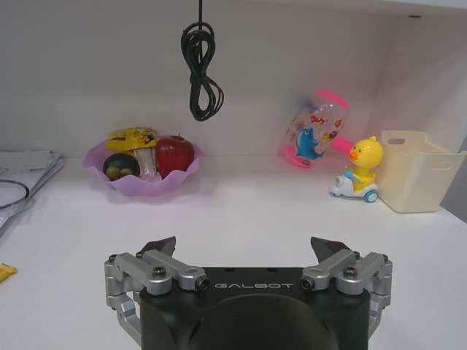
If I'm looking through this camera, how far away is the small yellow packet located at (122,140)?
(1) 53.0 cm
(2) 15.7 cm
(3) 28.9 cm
(1)
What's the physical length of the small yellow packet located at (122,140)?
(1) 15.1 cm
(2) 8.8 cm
(2)
